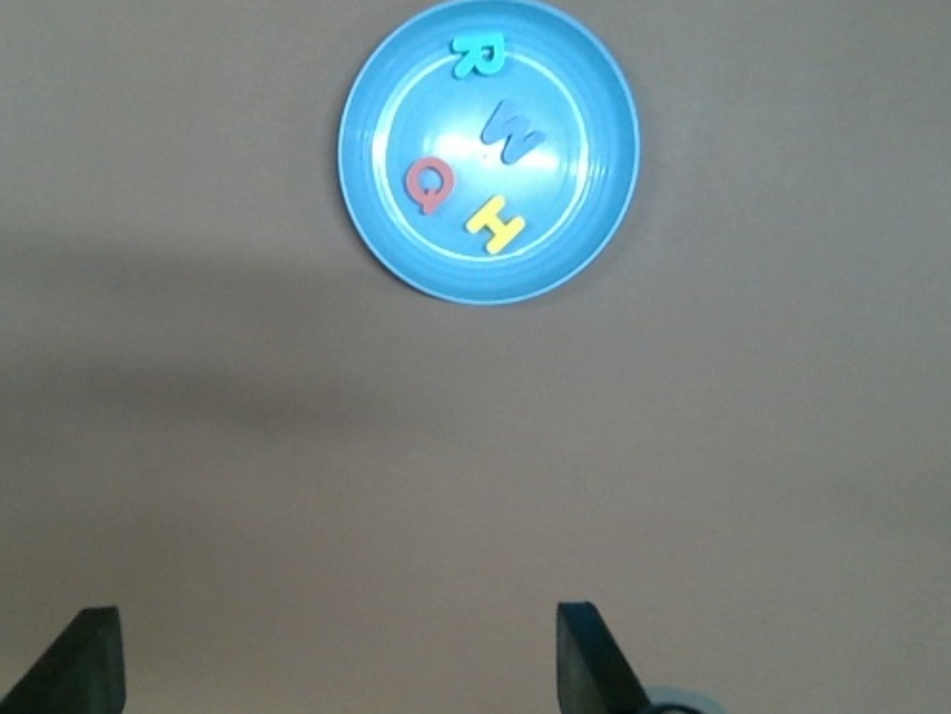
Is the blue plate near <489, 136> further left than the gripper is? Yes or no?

no

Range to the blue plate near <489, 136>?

0.495 m

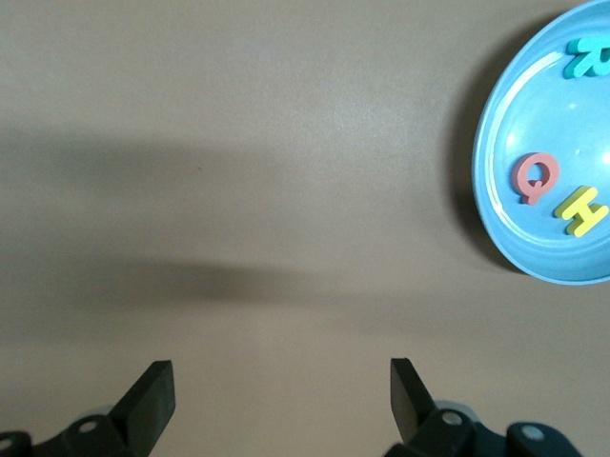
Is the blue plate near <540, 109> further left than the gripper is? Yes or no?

no

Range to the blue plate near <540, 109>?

0.262 m

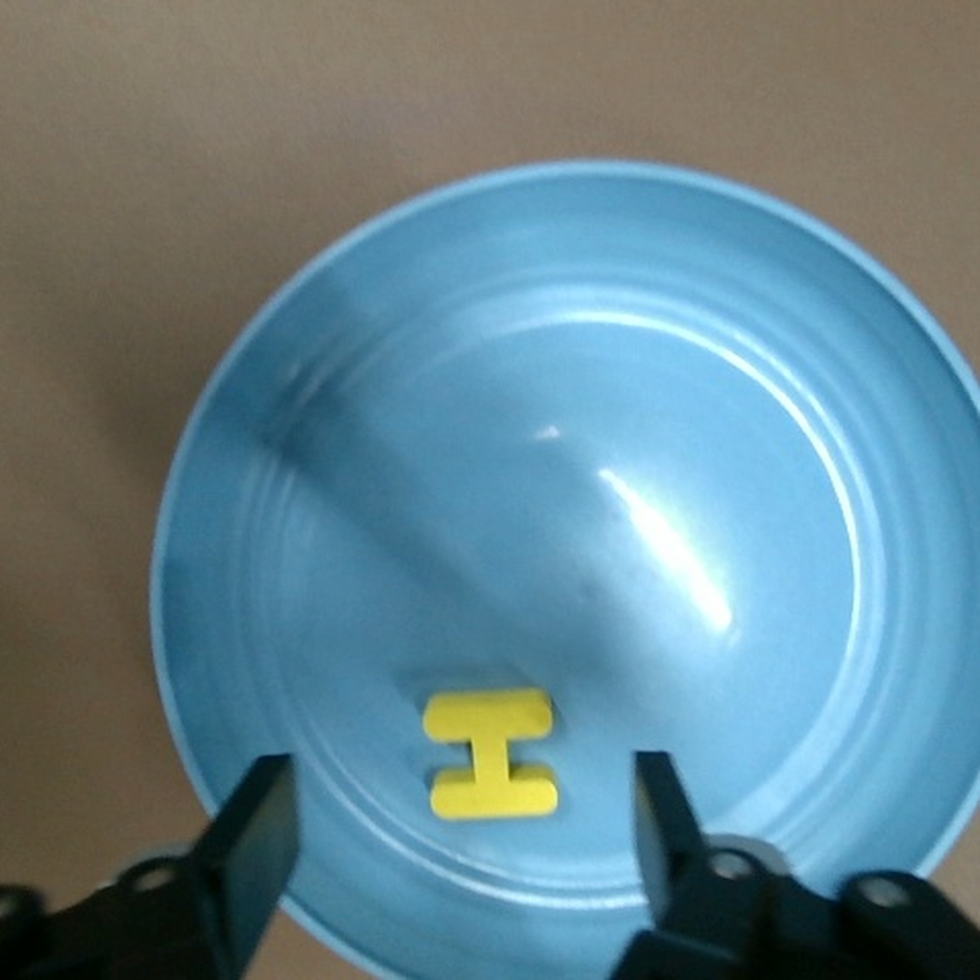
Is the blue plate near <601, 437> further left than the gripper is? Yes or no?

no

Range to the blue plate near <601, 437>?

0.193 m

